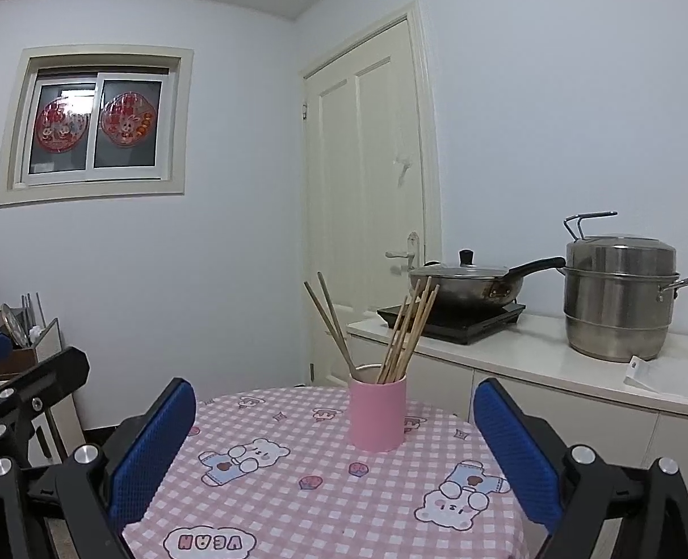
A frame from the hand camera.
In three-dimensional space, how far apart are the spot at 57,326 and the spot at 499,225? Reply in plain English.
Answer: About 182 cm.
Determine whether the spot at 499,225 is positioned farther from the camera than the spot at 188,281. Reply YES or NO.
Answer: NO
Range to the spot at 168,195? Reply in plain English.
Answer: Approximately 158 cm.
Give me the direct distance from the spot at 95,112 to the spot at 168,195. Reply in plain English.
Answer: Best guess: 67 cm.
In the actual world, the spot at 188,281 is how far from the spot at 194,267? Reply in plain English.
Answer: 8 cm or so.
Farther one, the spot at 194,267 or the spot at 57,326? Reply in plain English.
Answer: The spot at 194,267 is the farther one.
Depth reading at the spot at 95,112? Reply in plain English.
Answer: The spot at 95,112 sits about 135 cm away.
